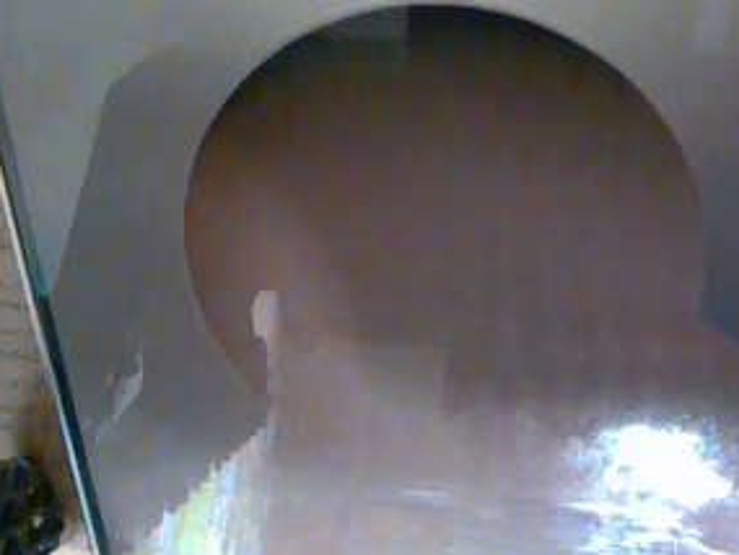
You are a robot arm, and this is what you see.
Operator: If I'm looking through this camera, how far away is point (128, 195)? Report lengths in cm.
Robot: 8.3cm.
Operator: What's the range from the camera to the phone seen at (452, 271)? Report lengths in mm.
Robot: 82mm.
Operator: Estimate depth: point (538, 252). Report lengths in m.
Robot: 0.080m.
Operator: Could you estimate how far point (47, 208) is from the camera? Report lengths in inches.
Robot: 3.4in.
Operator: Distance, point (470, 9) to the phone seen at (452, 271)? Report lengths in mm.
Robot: 25mm.
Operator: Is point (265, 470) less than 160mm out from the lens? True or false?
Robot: True.
